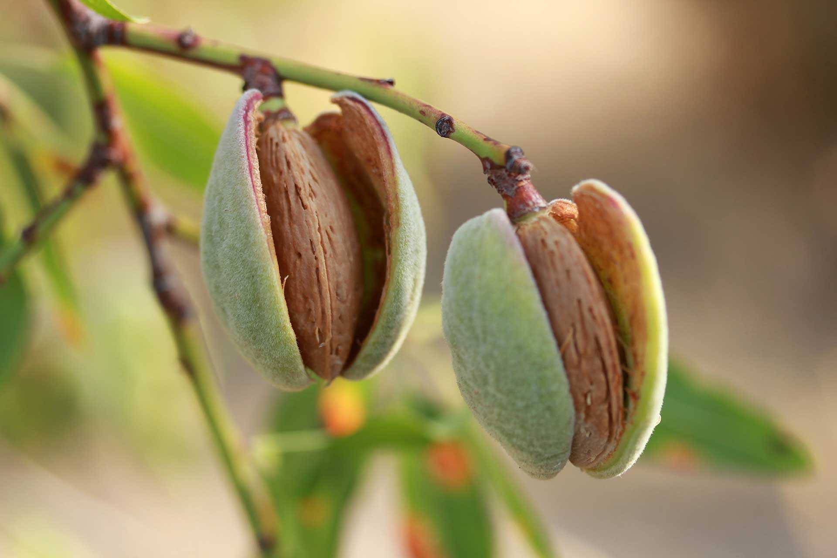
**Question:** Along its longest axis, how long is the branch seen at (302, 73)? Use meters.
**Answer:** 0.052 m

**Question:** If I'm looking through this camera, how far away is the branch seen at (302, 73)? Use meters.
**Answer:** 0.143 m

